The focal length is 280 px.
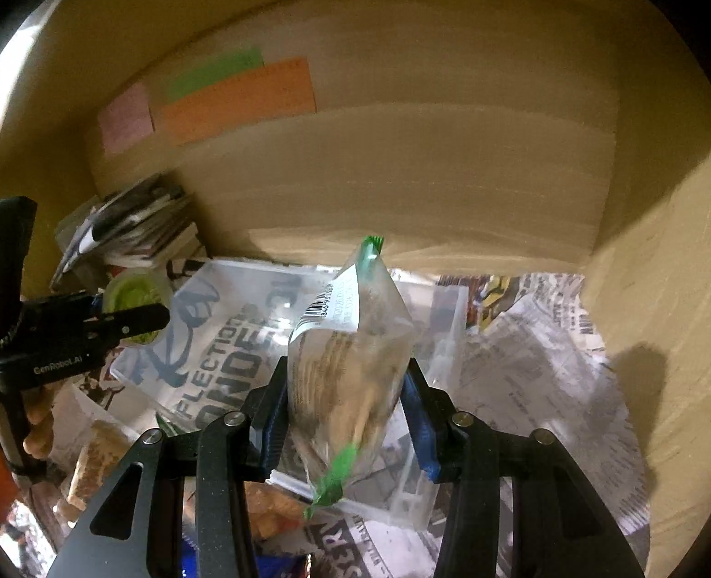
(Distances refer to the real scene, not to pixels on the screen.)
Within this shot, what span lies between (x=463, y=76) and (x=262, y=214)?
0.273 meters

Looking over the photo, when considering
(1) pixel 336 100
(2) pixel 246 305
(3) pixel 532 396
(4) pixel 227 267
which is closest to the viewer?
(3) pixel 532 396

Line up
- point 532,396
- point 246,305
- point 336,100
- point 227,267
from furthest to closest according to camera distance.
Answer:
point 246,305
point 227,267
point 336,100
point 532,396

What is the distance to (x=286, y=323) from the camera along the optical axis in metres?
0.292

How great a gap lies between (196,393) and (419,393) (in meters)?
0.232

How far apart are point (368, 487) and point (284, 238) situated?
0.290 meters

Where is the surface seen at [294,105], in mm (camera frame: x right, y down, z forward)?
(-59, -184, 235)

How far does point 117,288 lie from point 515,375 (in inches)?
13.12

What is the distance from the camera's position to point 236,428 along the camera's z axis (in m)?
0.069

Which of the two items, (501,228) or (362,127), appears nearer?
(362,127)

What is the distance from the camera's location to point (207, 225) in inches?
13.94

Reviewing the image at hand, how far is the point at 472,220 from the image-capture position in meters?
0.273

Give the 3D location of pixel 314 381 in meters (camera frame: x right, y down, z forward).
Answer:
(-0.014, 0.031, 0.092)

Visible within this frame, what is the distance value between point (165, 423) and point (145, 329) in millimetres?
65

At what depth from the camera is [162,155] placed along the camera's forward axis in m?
0.290

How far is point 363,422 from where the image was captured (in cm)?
8.9

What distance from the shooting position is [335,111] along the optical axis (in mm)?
233

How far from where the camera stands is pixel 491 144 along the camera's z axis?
0.716 feet

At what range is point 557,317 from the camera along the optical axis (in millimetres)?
262

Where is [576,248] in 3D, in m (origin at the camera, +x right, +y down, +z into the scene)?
(0.258, -0.049, 0.250)

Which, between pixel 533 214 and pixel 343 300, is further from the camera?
pixel 533 214

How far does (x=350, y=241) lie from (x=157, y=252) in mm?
240

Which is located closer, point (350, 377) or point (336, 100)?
point (350, 377)
